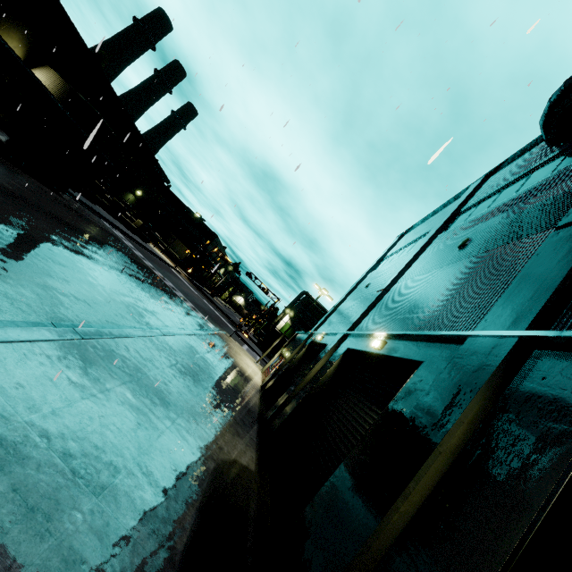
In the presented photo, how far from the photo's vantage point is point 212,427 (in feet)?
24.4

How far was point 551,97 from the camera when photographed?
8594mm

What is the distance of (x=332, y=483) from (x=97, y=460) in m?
3.58

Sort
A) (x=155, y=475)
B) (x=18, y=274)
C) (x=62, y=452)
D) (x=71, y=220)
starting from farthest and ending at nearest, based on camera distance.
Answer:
1. (x=71, y=220)
2. (x=18, y=274)
3. (x=155, y=475)
4. (x=62, y=452)

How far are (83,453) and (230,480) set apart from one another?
3356mm

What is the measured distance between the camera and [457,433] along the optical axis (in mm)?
3367

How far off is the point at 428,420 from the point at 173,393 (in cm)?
594

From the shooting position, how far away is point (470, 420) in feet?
11.2

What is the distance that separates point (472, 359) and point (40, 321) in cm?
777

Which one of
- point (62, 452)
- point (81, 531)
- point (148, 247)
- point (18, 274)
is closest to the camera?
point (81, 531)

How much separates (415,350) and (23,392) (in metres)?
6.60

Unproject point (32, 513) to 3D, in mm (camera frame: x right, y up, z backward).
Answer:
(-2352, -2111, -2654)

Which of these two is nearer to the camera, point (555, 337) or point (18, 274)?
point (555, 337)

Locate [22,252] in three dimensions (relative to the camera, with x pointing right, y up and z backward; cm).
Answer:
(-704, 90, -765)

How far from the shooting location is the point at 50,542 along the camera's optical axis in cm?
258

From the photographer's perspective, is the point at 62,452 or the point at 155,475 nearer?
the point at 62,452

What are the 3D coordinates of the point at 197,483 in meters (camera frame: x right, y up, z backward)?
(-1.56, -3.45, -5.01)

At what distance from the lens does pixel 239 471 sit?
6.68 m

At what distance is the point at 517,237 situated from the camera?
6352mm

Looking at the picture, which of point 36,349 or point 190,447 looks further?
point 190,447

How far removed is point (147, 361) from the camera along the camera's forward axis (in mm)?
7613

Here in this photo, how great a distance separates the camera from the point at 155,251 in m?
43.5

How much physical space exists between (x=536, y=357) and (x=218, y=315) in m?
44.2
